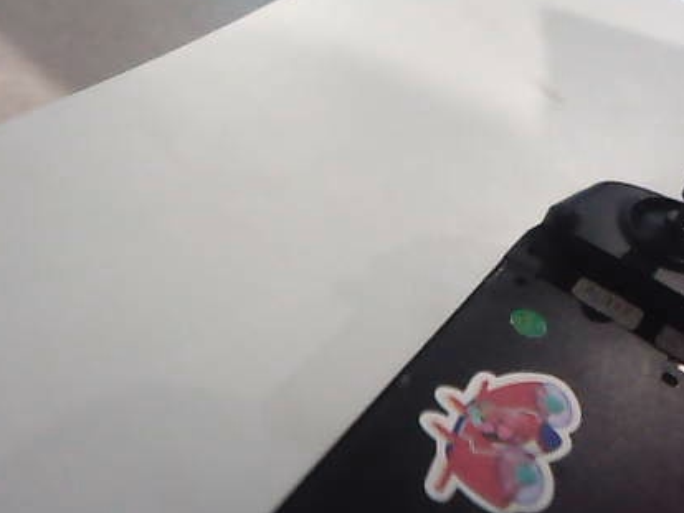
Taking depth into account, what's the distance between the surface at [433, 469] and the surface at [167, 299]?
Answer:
9 cm
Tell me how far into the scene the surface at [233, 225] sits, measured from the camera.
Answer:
24 cm
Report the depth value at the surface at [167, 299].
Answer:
22 cm
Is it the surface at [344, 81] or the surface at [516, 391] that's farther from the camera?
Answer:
the surface at [344, 81]
